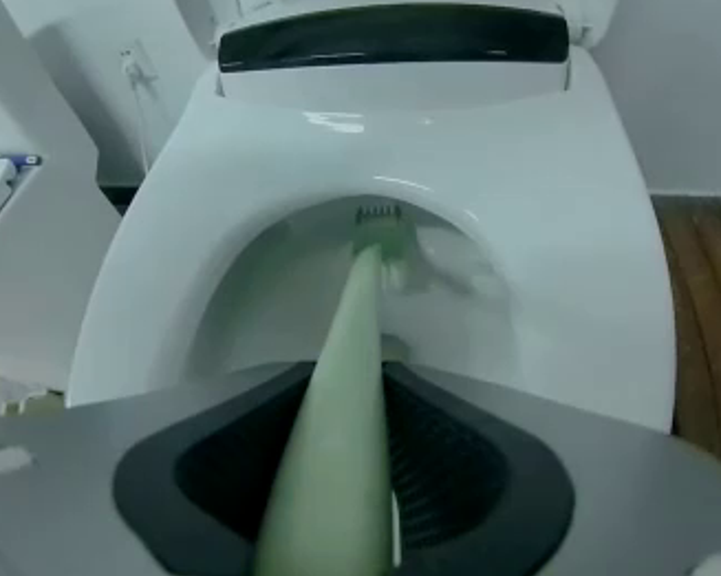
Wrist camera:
Between the brush @ 329,457 and the spot at 596,184, the distance is 19.9 centimetres.
Of the spot at 243,29 and the brush @ 329,457, the more remote from the camera is the spot at 243,29.
The depth of the spot at 596,184 is 17.0 centimetres.
